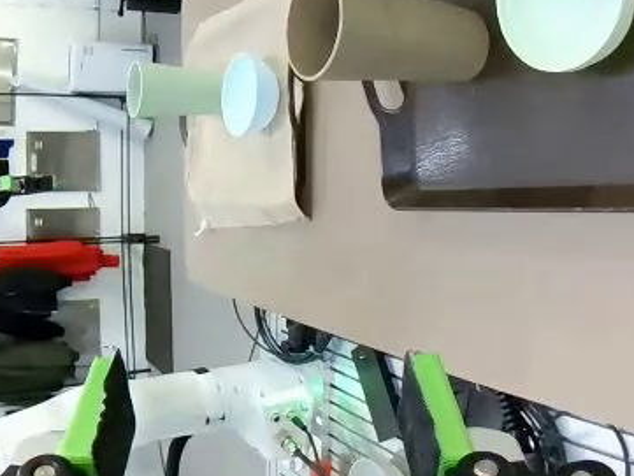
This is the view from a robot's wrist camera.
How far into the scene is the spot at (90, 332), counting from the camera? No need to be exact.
416 cm

